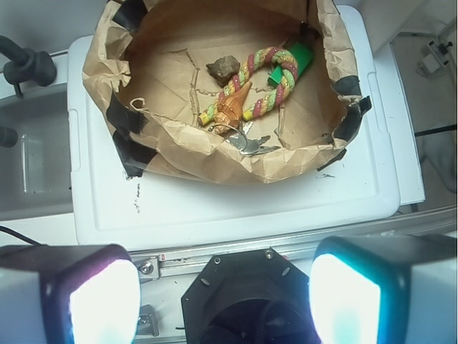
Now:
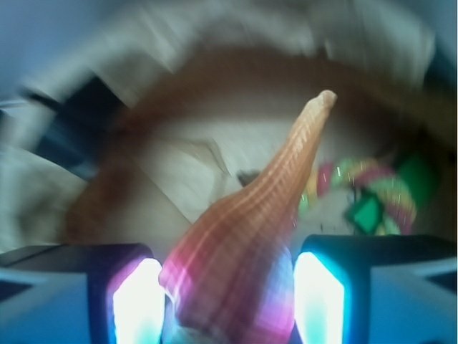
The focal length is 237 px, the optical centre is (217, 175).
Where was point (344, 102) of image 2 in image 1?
[257, 22]
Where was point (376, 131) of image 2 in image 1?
[277, 35]
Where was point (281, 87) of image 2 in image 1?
[221, 17]
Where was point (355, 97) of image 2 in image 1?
[262, 18]
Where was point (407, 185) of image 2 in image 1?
[296, 56]
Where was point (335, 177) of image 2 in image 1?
[257, 58]
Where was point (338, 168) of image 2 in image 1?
[257, 54]
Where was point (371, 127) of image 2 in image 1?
[274, 33]
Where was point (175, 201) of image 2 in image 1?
[170, 87]
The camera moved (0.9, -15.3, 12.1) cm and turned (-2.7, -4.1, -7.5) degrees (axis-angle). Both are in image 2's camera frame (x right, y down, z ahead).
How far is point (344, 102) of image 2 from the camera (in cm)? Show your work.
Same point in image 1: (257, 22)
Lens distortion: too large to triangulate
Depth: about 16.6 cm
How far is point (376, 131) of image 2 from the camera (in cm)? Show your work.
Same point in image 1: (277, 35)
Lens distortion: too large to triangulate
Depth: about 16.6 cm
